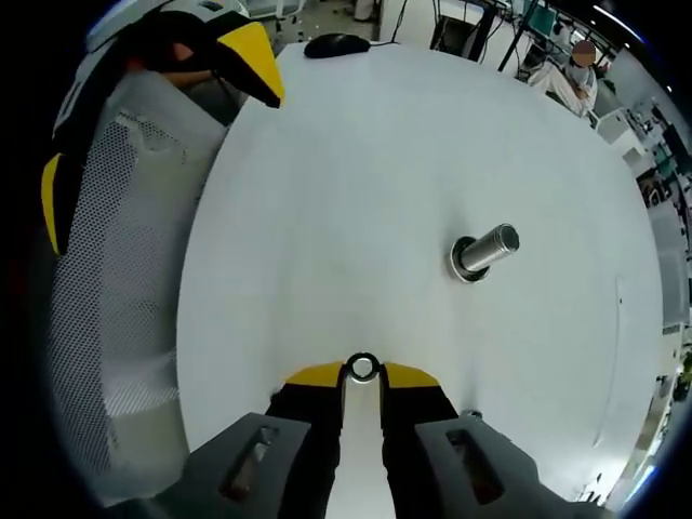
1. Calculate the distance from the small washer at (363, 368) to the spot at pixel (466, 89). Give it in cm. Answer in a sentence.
It's about 38 cm.
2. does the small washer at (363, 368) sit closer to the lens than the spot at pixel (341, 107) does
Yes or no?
Yes.
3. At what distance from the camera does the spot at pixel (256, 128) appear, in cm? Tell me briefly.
Roughly 21 cm from the viewpoint.
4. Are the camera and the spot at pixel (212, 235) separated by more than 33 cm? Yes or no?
No.
